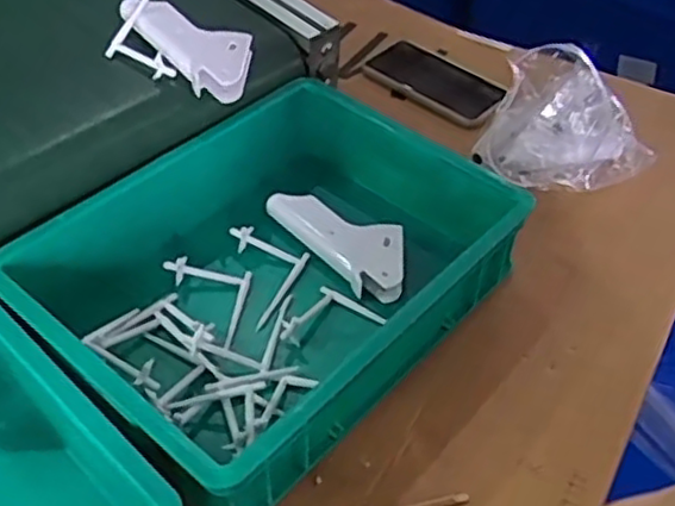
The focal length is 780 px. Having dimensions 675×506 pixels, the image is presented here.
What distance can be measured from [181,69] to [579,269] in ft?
1.257

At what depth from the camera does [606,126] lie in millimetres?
751

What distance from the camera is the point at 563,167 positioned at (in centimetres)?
74.1

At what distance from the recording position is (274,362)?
1.944 feet

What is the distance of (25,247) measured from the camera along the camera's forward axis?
58.2cm

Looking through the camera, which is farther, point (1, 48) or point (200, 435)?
point (1, 48)

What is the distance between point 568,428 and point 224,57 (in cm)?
40.7

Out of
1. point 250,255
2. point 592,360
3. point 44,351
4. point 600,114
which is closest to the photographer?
point 44,351

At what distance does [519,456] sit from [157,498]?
248 millimetres

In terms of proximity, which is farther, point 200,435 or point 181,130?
point 181,130

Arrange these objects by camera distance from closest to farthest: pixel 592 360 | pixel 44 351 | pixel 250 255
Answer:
pixel 44 351
pixel 592 360
pixel 250 255

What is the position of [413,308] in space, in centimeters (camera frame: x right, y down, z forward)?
(5.3, 3.9, 54.1)

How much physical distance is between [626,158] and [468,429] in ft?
1.152

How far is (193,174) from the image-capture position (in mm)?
681

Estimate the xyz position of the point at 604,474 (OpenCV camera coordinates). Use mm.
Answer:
(186, 155, 532)

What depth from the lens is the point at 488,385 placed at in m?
0.581

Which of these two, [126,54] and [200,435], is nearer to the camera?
[200,435]

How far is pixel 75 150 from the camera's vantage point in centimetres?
62.6

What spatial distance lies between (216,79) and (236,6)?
0.151 meters

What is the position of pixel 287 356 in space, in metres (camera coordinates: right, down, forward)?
(-0.038, 0.080, 0.598)

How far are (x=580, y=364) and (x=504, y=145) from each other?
23.2 cm

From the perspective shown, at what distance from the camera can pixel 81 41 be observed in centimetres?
69.7

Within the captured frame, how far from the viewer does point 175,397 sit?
562mm
